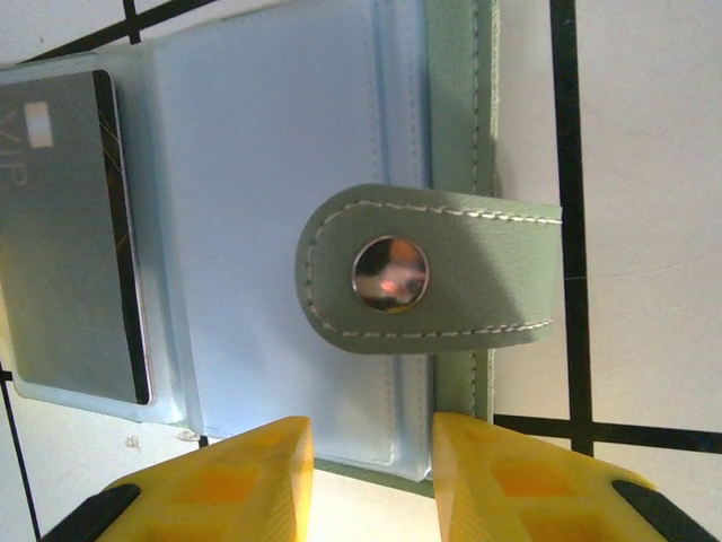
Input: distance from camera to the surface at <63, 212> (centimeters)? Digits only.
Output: 11.7
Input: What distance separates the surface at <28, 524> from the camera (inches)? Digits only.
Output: 7.1
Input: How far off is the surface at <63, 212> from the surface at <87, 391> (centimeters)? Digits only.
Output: 5.0
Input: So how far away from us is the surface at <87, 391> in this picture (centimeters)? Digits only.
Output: 12.6
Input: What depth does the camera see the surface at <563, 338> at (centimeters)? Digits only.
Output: 8.4
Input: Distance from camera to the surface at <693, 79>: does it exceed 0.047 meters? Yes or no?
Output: Yes.
